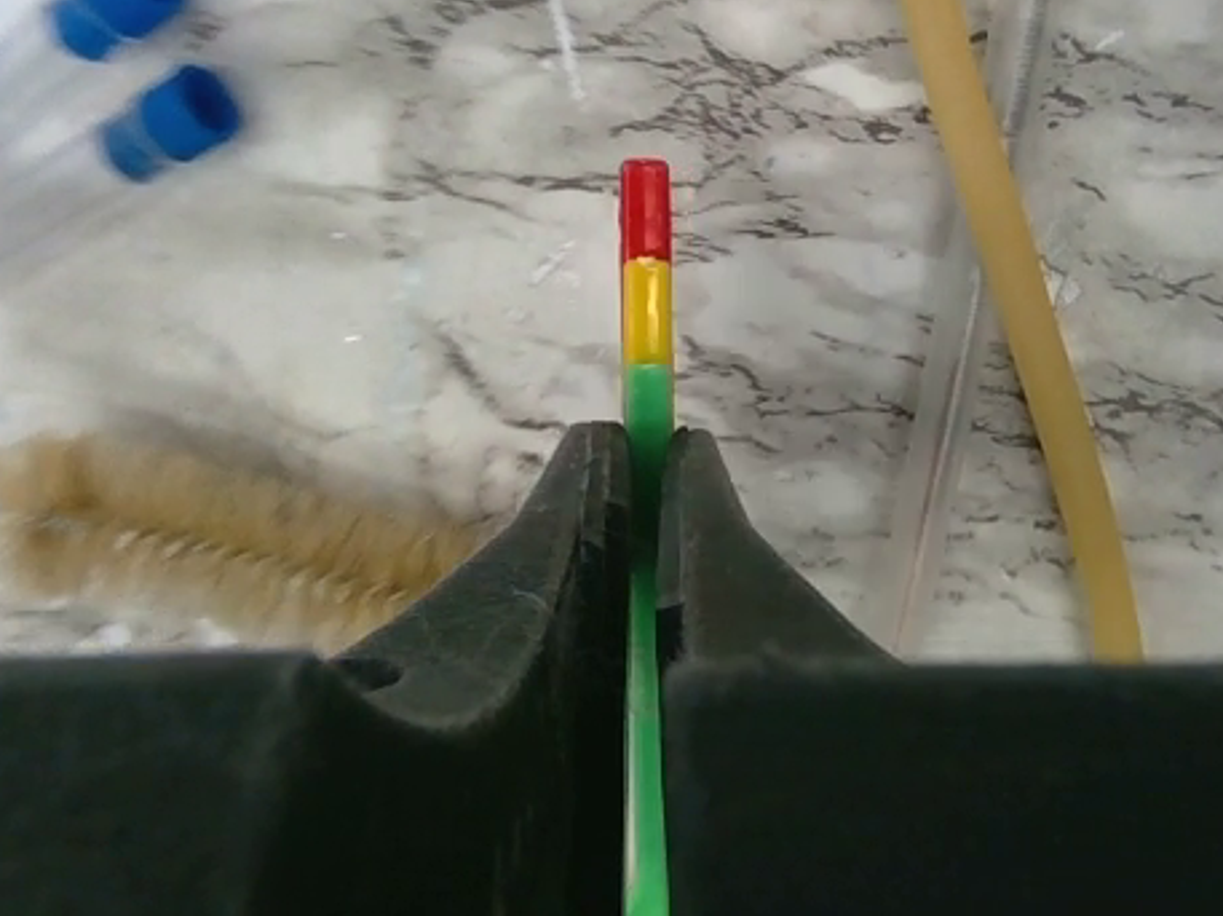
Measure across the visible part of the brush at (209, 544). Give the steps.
Actual size ≈ 2.5 cm
Edge pixels: (195, 614), (226, 467)
Apparent size = √((226 − 195)² + (614 − 467)²) = 150 px
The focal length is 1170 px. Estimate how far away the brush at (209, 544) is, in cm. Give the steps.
Distance = focal length × actual size / apparent size = 1170 × 2.5 / 150 = 19.5 cm
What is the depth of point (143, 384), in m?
0.199
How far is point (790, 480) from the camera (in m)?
0.184
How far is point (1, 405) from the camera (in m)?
0.206
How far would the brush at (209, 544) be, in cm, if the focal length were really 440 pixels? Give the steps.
Distance = focal length × actual size / apparent size = 440 × 2.5 / 150 = 7.3 cm
